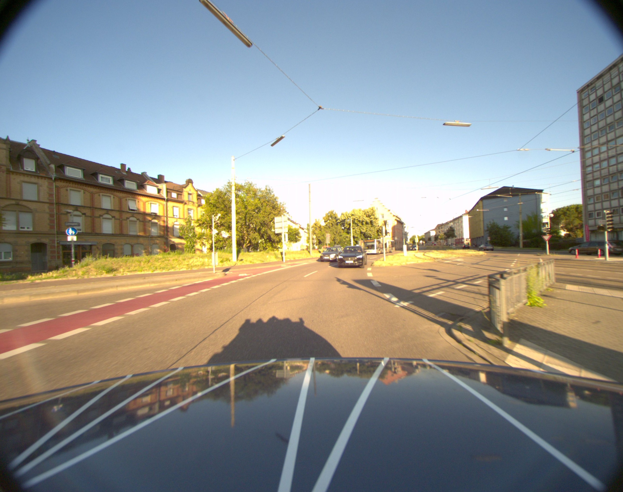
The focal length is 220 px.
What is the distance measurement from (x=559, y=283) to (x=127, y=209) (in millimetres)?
45533

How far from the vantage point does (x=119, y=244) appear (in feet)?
104

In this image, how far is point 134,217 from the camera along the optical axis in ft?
111

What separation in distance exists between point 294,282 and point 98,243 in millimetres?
34082

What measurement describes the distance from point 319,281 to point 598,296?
935 centimetres

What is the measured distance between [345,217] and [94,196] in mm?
61815

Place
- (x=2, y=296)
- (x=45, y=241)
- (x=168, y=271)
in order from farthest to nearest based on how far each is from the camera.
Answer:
(x=45, y=241) → (x=168, y=271) → (x=2, y=296)

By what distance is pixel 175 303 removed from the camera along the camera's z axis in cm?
682

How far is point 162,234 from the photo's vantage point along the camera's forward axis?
3739cm

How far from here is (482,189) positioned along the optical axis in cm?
2467

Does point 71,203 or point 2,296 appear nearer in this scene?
point 2,296

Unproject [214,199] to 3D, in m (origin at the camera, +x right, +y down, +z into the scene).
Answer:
(-13.17, -6.65, 29.47)

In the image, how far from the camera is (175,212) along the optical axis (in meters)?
39.8

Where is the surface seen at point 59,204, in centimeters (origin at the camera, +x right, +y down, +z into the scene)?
(-3067, -531, 2654)

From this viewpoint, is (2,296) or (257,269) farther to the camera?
(257,269)

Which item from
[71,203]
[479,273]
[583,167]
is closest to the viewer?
[479,273]

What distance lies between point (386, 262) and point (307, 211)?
54.0 feet

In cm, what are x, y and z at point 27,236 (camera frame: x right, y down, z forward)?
(-3192, -127, 2449)

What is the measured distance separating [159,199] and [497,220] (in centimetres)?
8599

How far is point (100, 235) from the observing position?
30.0 meters

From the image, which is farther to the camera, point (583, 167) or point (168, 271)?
point (583, 167)

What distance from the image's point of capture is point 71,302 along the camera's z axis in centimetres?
711

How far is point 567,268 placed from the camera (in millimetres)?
13219
